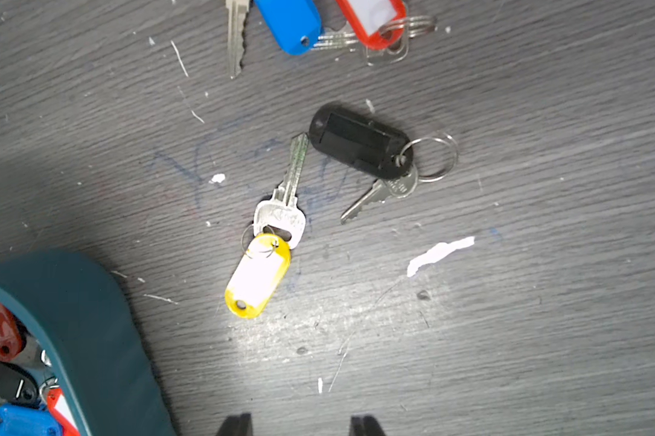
[request] If the blue-tagged key at (287, 6) stays put, does the gripper need to shift left to align with it?
(A) Yes (B) No
[reply] A
[request] Direction to move the yellow key at (262, 267) so it's aligned with the gripper (right/left, image frame)?
(A) left (B) right
[reply] B
[request] What vertical direction in the picture is the blue-tagged key at (287, 6) from the black-tagged key at (355, 139), up or down?
(A) up (B) down
[reply] A
[request] Choose up or down. In the frame, which way is the blue-tagged key at (287, 6) from the yellow key at (262, 267)?
(A) up (B) down
[reply] A
[request] Determine whether the gripper fingers lie to the left or right of the black-tagged key at (355, 139) in image coordinates.
(A) left (B) right
[reply] A
